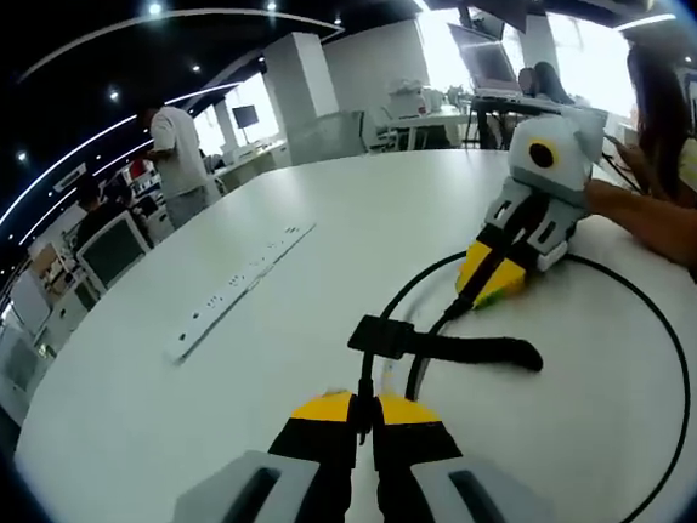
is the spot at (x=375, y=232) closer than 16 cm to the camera Nope.
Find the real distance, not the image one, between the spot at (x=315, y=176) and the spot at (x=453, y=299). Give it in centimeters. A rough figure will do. 57 cm.
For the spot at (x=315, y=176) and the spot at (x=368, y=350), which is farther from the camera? The spot at (x=315, y=176).
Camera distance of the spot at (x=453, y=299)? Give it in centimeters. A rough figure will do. 20 cm.
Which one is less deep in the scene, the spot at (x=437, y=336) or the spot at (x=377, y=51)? The spot at (x=437, y=336).
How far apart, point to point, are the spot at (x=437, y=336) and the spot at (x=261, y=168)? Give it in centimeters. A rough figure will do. 296 cm.
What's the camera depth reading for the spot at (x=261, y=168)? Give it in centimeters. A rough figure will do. 269 cm.
